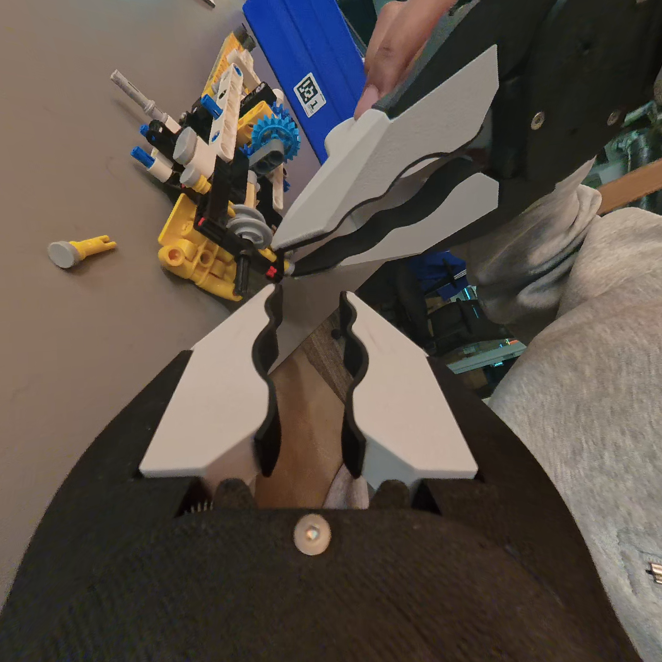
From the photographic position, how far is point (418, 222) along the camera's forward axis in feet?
0.45

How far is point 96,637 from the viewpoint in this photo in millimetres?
40

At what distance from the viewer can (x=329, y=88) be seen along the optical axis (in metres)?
0.39

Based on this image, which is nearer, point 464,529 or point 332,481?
point 464,529

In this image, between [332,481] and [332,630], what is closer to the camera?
[332,630]

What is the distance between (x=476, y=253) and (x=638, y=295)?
0.12 meters

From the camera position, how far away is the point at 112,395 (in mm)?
93

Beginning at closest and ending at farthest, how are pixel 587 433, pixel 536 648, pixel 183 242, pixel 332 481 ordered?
1. pixel 536 648
2. pixel 183 242
3. pixel 587 433
4. pixel 332 481

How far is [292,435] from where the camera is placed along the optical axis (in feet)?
0.69

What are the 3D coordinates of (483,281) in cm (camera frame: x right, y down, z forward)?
(14.8, -5.1, 31.2)

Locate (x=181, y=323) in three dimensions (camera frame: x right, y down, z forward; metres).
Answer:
(-0.062, -0.004, 0.125)

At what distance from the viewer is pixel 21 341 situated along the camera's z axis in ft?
0.26

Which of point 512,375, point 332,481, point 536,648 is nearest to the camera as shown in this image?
point 536,648

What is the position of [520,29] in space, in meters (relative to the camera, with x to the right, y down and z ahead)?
(0.061, -0.098, 0.101)

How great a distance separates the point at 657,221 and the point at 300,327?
276 mm

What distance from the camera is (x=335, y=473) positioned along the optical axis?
227mm

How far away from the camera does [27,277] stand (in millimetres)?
84

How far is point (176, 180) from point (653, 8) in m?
0.19

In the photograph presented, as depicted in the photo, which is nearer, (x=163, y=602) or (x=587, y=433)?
(x=163, y=602)

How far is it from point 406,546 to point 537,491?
3.1cm

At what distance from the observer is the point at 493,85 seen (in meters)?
0.11

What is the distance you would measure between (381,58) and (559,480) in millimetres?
224

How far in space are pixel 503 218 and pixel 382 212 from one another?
0.207 ft
